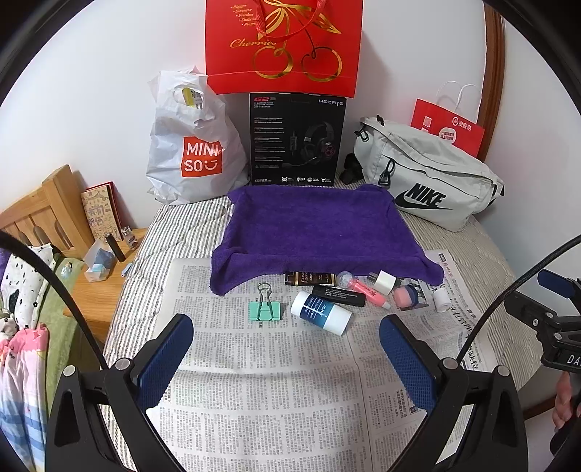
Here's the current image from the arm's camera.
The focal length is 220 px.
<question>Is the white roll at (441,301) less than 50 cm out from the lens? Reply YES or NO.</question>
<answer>YES</answer>
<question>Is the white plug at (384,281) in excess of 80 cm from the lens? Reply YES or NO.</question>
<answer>NO</answer>
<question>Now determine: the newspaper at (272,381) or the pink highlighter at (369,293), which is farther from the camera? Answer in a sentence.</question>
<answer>Of the newspaper at (272,381) and the pink highlighter at (369,293), the more distant from the viewpoint is the pink highlighter.</answer>
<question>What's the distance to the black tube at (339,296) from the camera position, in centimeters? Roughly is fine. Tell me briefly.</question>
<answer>The black tube at (339,296) sits 31 cm from the camera.</answer>
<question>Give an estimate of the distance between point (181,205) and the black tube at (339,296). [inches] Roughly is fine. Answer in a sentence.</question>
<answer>From point (181,205) to the black tube at (339,296) it is 16 in.</answer>
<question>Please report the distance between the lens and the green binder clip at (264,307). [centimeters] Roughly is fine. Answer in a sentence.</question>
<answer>The estimated depth of the green binder clip at (264,307) from the camera is 30 cm.</answer>
